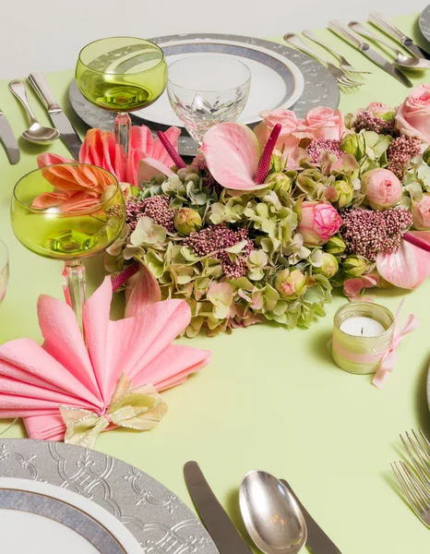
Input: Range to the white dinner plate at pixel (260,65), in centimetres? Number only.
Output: 143.4
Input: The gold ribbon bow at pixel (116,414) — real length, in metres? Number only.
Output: 0.085
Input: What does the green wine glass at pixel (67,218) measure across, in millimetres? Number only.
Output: 96
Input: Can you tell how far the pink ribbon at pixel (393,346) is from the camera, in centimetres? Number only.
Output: 104.3
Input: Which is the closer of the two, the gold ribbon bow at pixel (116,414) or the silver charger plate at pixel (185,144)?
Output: gold ribbon bow
